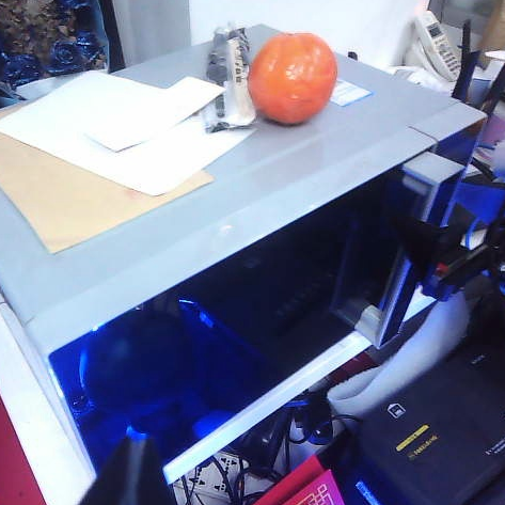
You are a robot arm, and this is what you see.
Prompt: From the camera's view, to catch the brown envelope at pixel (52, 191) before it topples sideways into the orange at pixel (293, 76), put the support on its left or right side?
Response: right

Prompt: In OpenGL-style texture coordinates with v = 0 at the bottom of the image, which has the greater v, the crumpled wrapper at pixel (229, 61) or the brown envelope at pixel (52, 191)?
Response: the crumpled wrapper

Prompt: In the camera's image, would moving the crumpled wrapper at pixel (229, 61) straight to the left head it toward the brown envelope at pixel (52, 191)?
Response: yes

